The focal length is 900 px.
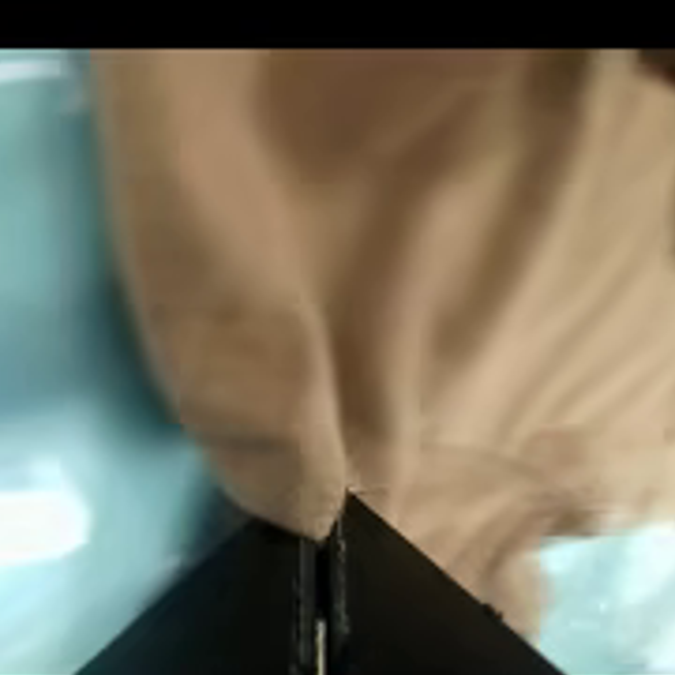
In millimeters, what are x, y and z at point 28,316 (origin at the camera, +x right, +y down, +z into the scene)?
(-50, -3, 145)

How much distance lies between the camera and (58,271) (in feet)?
0.48

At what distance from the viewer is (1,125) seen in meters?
0.13

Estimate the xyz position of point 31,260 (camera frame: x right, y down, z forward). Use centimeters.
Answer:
(-4.8, -1.2, 14.2)

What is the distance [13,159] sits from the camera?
0.13 meters

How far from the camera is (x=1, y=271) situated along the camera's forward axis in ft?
0.46

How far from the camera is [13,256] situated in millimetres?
140

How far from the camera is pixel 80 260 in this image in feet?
0.48

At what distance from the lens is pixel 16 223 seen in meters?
0.14

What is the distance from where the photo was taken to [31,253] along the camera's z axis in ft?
0.46

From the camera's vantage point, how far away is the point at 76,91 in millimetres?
135

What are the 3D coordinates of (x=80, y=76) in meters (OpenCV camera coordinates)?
(-0.038, -0.039, 0.135)
